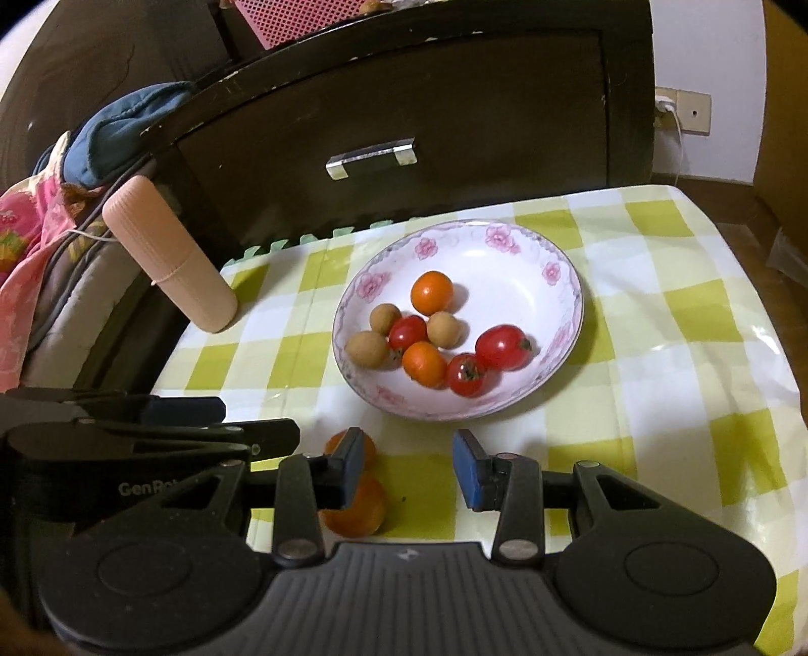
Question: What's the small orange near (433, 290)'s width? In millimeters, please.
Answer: 34 millimeters.

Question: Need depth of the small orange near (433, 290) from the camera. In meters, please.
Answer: 0.276 meters.

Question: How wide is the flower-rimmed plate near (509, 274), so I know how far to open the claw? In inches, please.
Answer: 7.0 inches.

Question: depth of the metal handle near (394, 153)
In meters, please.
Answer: 0.313 meters.

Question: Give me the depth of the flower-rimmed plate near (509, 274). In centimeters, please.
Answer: 29.1 centimeters.

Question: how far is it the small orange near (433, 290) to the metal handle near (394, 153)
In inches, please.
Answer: 5.7 inches.

